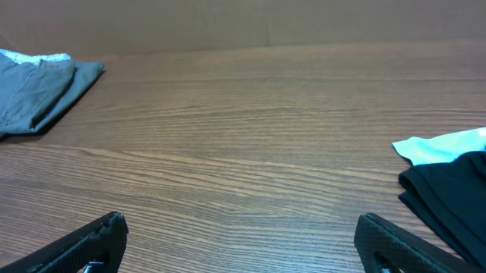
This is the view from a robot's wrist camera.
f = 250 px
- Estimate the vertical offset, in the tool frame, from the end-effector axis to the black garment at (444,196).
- down 7.9 centimeters
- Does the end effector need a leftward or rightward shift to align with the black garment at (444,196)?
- right
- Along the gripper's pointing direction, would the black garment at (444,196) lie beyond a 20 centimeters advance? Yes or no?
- no
